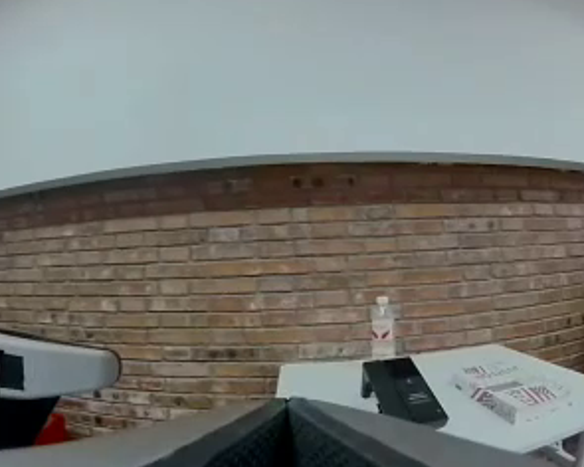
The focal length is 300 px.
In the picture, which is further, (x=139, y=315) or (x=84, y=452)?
(x=139, y=315)

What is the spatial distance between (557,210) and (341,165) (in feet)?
3.14

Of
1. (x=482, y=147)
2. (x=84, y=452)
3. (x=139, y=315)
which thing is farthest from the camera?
(x=139, y=315)

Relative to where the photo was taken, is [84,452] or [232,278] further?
[232,278]

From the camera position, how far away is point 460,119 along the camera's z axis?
3.085ft

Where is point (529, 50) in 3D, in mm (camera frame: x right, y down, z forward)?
(1013, -799, 991)

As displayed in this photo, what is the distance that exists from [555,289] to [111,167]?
1763mm

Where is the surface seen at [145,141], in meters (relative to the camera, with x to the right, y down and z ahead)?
(-0.491, -0.316, 0.936)

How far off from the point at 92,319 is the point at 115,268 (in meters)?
0.23

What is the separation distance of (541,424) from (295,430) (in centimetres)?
63.4

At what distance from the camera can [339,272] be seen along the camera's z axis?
40.02 inches

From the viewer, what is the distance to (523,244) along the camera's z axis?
102.2 cm

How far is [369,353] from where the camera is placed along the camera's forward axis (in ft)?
3.20

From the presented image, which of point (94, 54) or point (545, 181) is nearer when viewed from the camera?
point (94, 54)

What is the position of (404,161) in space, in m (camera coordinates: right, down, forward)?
(0.385, -0.250, 0.985)

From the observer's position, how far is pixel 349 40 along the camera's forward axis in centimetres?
97.8

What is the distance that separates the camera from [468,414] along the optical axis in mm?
509

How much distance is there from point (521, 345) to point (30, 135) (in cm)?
211.3

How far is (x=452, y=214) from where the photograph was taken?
3.413ft

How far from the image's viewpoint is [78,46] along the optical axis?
0.96 meters

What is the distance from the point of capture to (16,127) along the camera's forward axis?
3.107ft

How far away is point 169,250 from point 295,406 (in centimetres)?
103.8

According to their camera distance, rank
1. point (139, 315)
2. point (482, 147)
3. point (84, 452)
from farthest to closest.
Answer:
point (139, 315)
point (482, 147)
point (84, 452)
